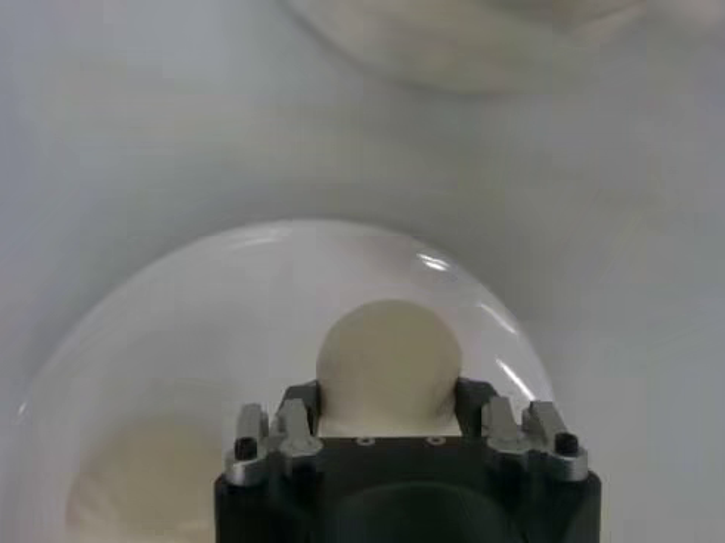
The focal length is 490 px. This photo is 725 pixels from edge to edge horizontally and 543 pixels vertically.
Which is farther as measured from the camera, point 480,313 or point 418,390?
point 480,313

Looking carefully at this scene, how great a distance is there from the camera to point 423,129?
307 mm

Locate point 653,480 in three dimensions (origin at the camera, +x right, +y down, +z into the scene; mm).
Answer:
(214, 153, 349)

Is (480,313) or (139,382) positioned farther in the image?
(480,313)

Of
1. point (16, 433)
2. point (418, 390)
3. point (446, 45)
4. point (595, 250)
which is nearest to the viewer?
point (418, 390)

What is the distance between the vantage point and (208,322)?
0.268 m

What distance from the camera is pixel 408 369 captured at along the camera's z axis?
21.9 centimetres

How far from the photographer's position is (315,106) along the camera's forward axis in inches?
11.49

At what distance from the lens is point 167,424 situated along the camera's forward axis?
268mm

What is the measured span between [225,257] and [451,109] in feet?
0.556

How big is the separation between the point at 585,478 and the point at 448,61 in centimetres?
24.9

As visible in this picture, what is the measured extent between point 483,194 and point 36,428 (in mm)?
286

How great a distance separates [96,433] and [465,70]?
30.0 centimetres

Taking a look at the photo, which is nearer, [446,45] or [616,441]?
[446,45]

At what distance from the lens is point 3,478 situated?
243mm

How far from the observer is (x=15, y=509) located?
0.809 ft

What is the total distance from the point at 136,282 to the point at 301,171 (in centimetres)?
11.1

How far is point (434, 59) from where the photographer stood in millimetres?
301

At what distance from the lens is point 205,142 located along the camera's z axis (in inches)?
10.94

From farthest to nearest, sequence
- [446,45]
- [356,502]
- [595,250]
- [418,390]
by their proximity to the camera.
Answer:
[595,250], [446,45], [418,390], [356,502]

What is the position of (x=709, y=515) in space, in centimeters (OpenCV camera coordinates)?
(26.6, 18.7, 36.2)

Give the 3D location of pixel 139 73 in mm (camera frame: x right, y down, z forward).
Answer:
(-123, -109, 270)

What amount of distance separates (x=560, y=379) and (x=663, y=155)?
178mm
